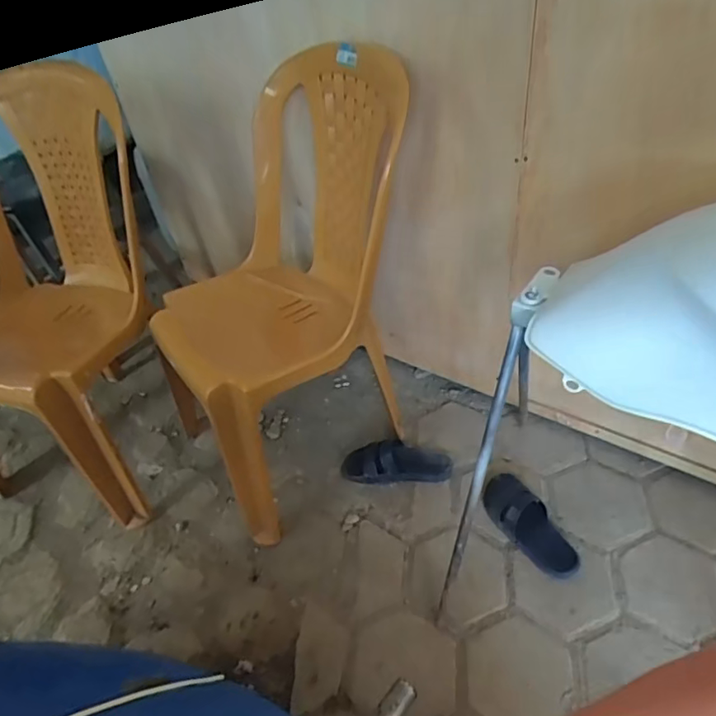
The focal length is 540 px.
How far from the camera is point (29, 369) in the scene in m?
1.290

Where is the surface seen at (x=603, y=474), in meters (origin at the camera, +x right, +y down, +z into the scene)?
(0.560, 0.266, 1.232)

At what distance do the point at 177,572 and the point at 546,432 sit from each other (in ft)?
2.959

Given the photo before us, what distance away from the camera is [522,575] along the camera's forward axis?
1076 millimetres

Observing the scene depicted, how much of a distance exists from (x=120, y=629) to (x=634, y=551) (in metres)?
1.046

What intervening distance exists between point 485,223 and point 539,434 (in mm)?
523

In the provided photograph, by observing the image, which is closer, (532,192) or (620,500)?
(532,192)

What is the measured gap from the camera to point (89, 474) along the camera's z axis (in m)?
1.111

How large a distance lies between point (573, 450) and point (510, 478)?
17.0cm

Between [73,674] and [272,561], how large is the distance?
487 mm

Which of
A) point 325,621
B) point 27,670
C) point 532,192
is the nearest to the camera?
point 27,670

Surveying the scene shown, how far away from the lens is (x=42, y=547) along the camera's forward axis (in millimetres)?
1209

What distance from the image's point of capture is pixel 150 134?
1523 mm

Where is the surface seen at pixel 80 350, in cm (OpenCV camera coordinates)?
(-67.6, -1.7, 131.4)

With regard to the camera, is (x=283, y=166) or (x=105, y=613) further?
(x=283, y=166)

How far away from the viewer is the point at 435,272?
134.0 centimetres

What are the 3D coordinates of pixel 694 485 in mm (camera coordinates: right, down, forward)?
(739, 280, 1186)

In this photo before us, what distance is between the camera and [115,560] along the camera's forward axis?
3.882 ft

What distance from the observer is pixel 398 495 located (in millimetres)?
1265

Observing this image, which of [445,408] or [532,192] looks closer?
[532,192]

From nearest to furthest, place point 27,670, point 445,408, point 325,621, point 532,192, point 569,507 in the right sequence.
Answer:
point 27,670 < point 532,192 < point 325,621 < point 569,507 < point 445,408

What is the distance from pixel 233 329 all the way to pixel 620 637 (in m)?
0.933

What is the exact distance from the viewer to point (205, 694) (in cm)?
68.9
